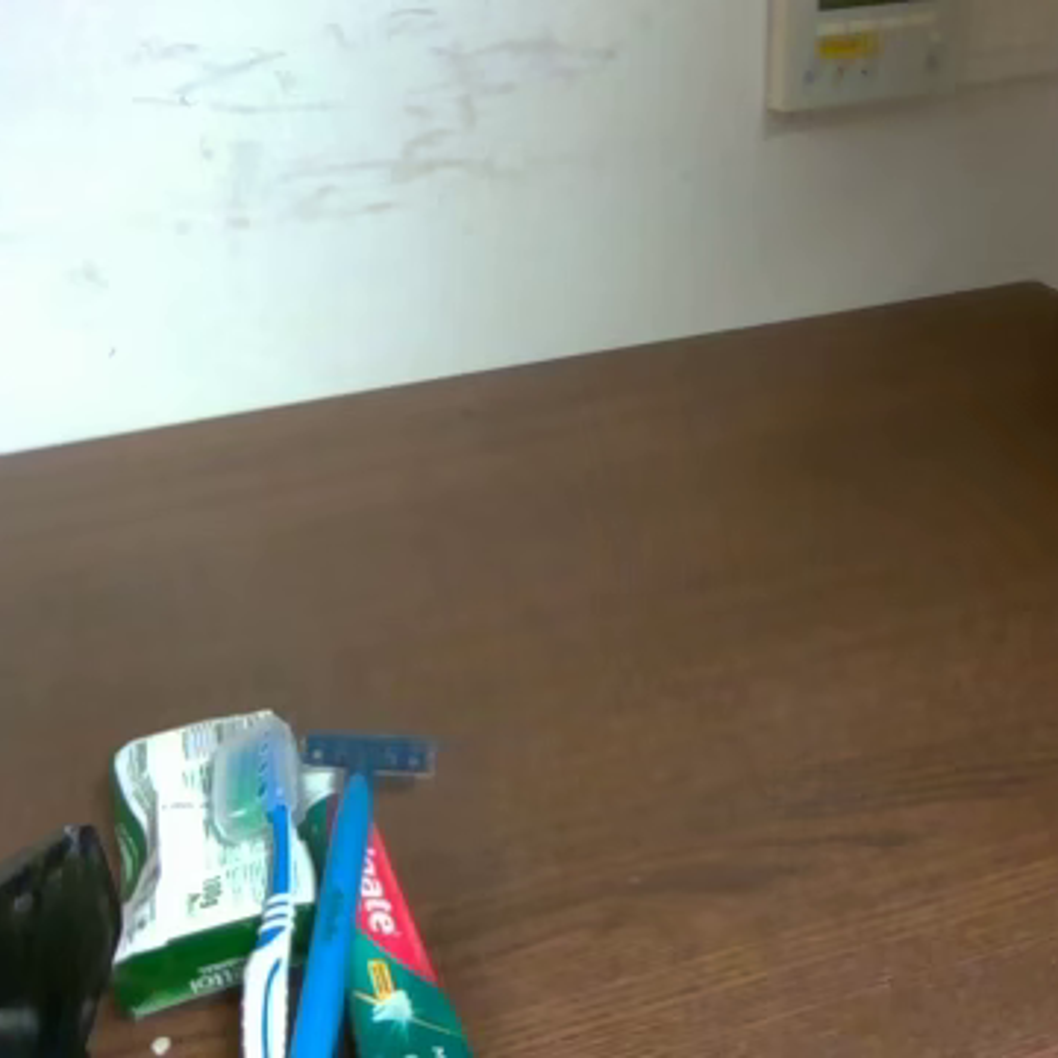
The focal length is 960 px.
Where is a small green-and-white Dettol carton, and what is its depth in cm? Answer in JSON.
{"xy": [198, 877], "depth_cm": 26.7}
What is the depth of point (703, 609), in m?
0.404
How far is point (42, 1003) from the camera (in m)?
0.083
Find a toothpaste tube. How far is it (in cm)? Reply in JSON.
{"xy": [386, 1012], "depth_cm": 24.3}
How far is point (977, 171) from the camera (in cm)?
65.9
